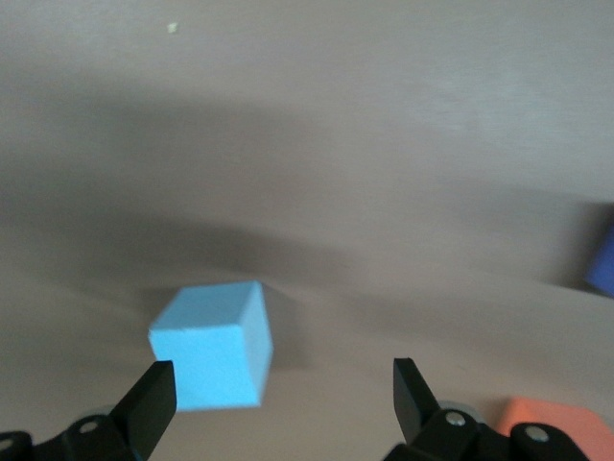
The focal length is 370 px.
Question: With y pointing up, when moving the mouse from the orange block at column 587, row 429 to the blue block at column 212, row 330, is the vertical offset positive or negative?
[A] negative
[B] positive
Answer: B

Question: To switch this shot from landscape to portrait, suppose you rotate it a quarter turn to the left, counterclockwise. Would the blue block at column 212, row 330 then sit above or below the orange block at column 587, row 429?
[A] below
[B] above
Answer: A

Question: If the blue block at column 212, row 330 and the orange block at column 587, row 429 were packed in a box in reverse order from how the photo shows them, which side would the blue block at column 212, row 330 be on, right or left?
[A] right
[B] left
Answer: A

